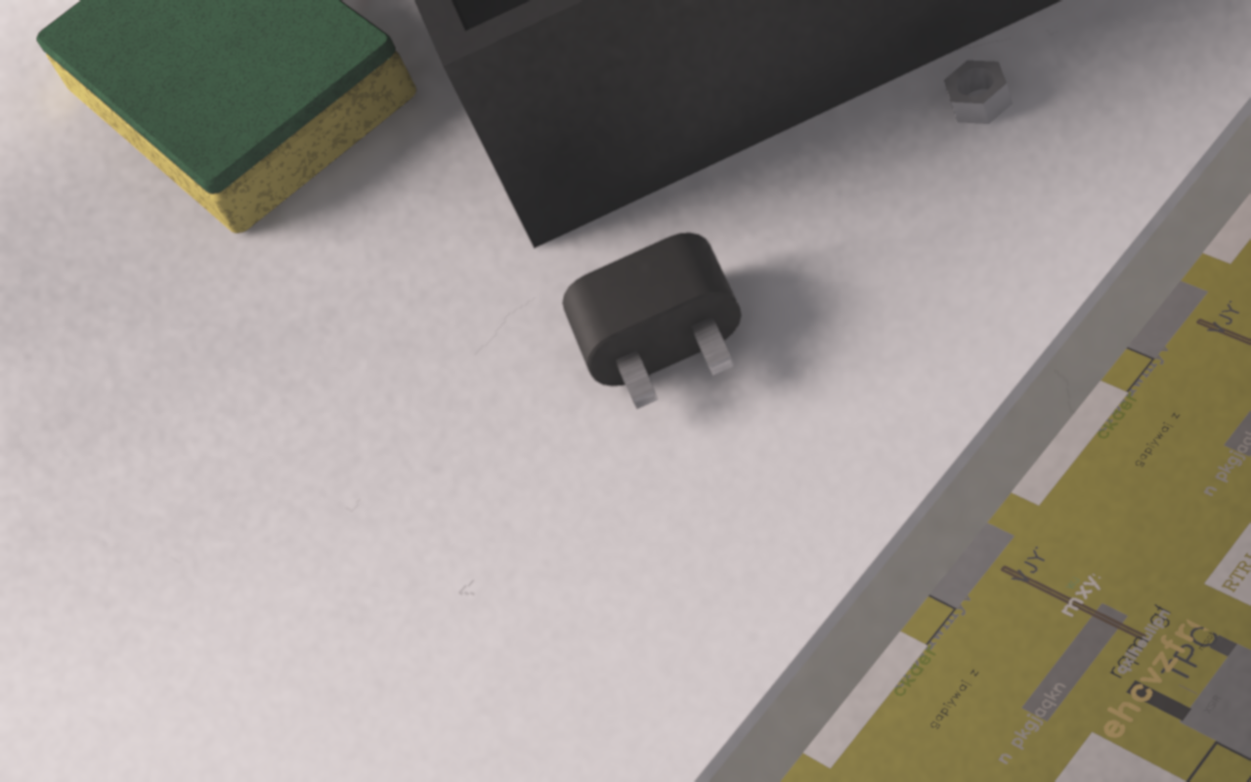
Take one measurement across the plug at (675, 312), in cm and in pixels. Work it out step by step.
Physical size ≈ 4.3 cm
Opposite edges: (582, 354), (730, 288)
Apparent size = sqrt((730 - 582)^2 + (354 - 288)^2) = 162 px
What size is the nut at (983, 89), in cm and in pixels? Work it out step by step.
Physical size ≈ 1.6 cm
Opposite edges: (950, 101), (1005, 82)
Apparent size = sqrt((1005 - 950)^2 + (101 - 82)^2) = 58 px
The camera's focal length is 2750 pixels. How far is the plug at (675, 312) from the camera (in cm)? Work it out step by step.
Depth = focal length * physical size / apparent size = 2750 * 4.3 / 162 = 73.0 cm
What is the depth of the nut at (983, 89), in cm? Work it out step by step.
Depth = focal length * physical size / apparent size = 2750 * 1.6 / 58 = 75.9 cm
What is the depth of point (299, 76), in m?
0.83
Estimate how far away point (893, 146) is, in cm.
76.8
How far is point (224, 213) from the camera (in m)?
0.82
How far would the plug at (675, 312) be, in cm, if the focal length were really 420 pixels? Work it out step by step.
Depth = focal length * physical size / apparent size = 420 * 4.3 / 162 = 11.1 cm
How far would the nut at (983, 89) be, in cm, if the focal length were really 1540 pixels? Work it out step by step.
Depth = focal length * physical size / apparent size = 1540 * 1.6 / 58 = 42.5 cm
